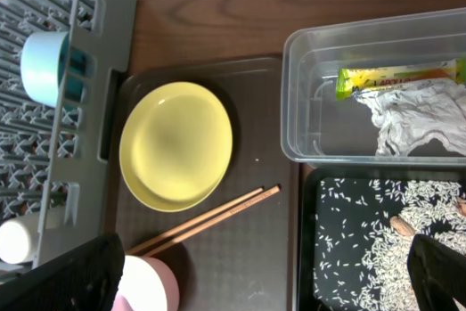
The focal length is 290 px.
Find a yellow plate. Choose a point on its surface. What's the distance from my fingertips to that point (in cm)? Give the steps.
Where the fingertips would meet: pixel (261, 259), depth: about 9.5 cm
Yellow plate: pixel (176, 142), depth: about 42.5 cm
Ahead = object depth - fingertip depth = 42.5 - 9.5 = 33.0 cm
Right of the fingertips: about -12.5 cm
Down from the fingertips: about -5.1 cm
Total distance = sqrt(ahead^2 + right^2 + down^2) = sqrt(33.0^2 + (-12.5)^2 + (-5.1)^2) = 35.7 cm
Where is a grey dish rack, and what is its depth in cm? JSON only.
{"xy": [18, 171], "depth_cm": 50.1}
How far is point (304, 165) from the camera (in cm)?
36.1
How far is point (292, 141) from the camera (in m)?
0.273
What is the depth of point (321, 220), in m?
0.349
